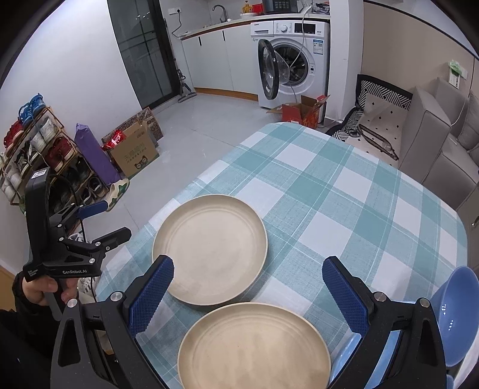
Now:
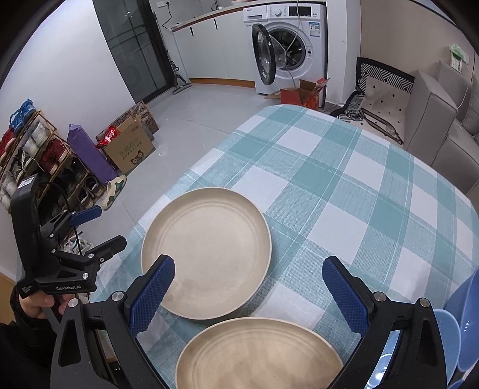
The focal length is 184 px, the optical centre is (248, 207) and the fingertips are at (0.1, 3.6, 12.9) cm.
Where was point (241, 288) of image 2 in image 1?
[239, 280]
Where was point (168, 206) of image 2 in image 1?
[177, 209]
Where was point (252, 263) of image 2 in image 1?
[250, 260]
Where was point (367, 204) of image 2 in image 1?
[353, 214]
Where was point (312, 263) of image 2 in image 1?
[302, 261]
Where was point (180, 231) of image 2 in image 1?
[186, 231]
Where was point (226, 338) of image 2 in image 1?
[225, 323]
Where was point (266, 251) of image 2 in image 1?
[263, 250]
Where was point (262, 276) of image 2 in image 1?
[257, 271]
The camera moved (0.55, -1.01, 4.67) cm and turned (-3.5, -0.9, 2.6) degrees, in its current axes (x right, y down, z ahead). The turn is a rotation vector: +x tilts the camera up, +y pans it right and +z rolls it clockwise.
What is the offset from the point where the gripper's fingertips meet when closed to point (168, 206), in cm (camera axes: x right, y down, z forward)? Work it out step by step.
In image 1: (177, 209)
Lens distortion: too large to triangulate
Depth by eye ≈ 28.3 cm
Right of the camera ≈ -13.3 cm
Down from the camera ≈ -0.2 cm
From the fingertips = (right, down, depth) − fingertips = (-13.3, -0.2, 28.3) − (0.1, 3.6, 12.9) = (-13.4, -3.8, 15.4) cm
Would closing now pinch that exact spot? no
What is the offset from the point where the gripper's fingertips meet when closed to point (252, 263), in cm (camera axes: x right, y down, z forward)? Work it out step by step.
In image 1: (250, 260)
Lens distortion: too large to triangulate
Depth by eye ≈ 23.2 cm
Right of the camera ≈ 0.6 cm
Down from the camera ≈ 7.4 cm
From the fingertips = (right, down, depth) − fingertips = (0.6, 7.4, 23.2) − (0.1, 3.6, 12.9) = (0.5, 3.8, 10.3) cm
Would closing now pinch that exact spot? no
